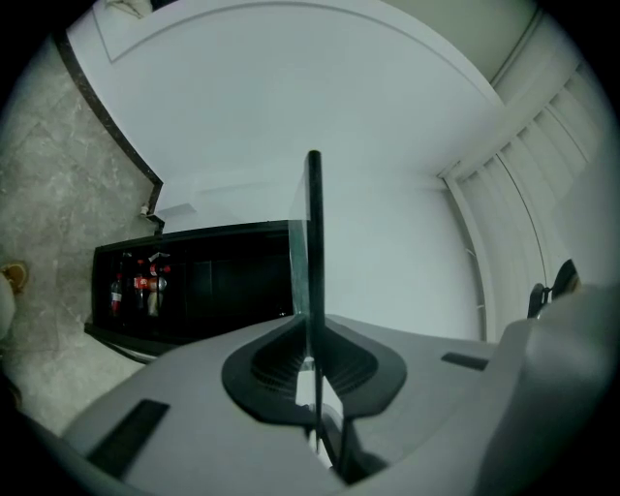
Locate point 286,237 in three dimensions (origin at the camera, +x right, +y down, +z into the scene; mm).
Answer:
(-73, -31, 488)

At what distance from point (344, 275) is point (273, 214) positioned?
0.559 meters

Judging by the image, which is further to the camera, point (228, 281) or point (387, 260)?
point (387, 260)

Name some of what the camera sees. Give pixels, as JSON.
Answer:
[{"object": "shelf", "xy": [312, 232]}]

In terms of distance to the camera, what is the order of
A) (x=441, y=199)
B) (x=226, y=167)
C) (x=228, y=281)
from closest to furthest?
(x=228, y=281), (x=226, y=167), (x=441, y=199)

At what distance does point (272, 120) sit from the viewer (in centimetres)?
60.0

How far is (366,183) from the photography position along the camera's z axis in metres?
1.002

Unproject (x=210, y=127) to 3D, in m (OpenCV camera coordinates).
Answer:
(-0.509, -0.630, 0.555)

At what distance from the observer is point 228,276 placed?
67.0 centimetres

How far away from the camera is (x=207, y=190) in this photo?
32.78 inches

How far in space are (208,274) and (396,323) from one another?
43.35 inches

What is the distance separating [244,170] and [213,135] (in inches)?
12.10

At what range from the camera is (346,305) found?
0.769 m

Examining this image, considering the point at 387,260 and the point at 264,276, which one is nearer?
the point at 264,276

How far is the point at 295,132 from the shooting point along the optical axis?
68.3cm

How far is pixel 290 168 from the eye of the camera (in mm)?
922

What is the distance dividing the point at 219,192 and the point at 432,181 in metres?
1.810

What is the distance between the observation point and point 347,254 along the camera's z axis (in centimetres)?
85.6
